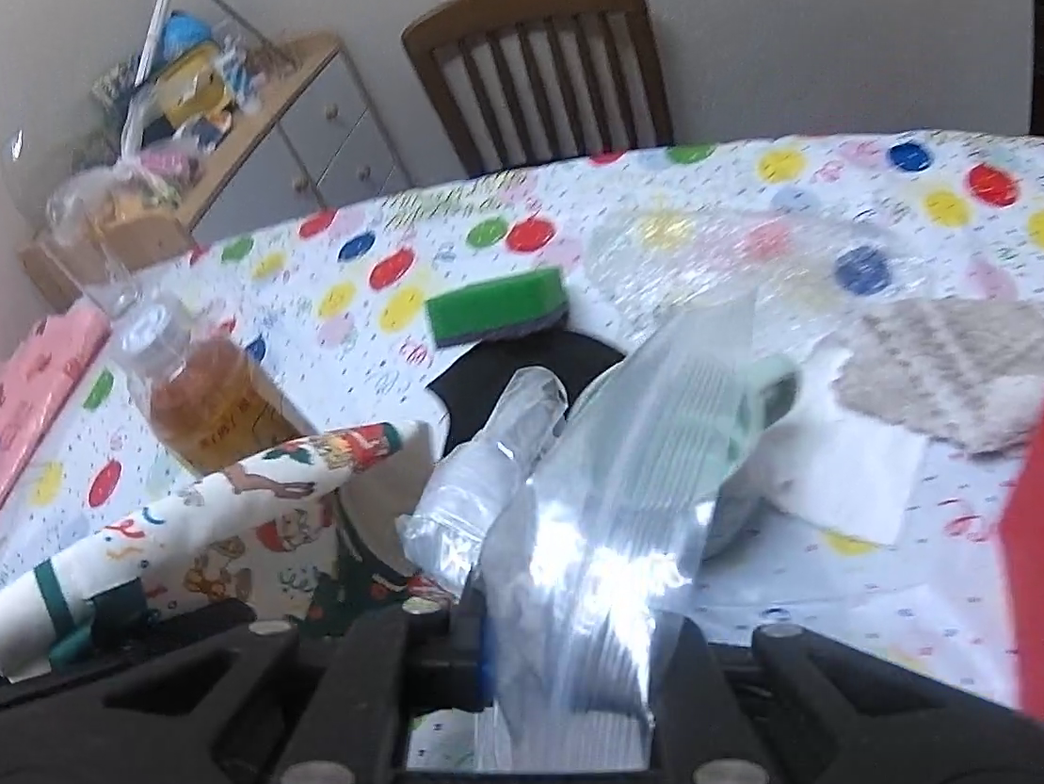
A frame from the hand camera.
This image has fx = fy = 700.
[request] Turning the camera which way, left or right, would fail to move the grey knit cloth near [968, 373] toward the centre of the frame?
[reply] left
[request] With the gripper at the image centre, which of its sides is more likely to bump the grey knit cloth near [968, 373], left or right?
[reply] right
